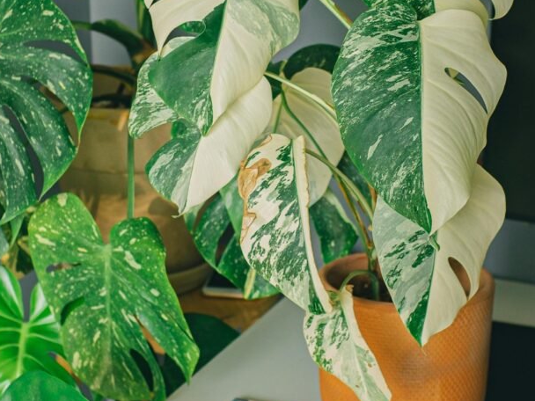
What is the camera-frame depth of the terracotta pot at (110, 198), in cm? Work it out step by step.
Edges: (95, 74), (187, 293)
True size across the view ≈ 33.2 cm
Apparent size = √((187 - 95)² + (293 - 74)²) = 238 px
Focal length ≈ 1130 px
Distance = focal length · true size / apparent size = 1130 · 33.2 / 238 = 157.6 cm
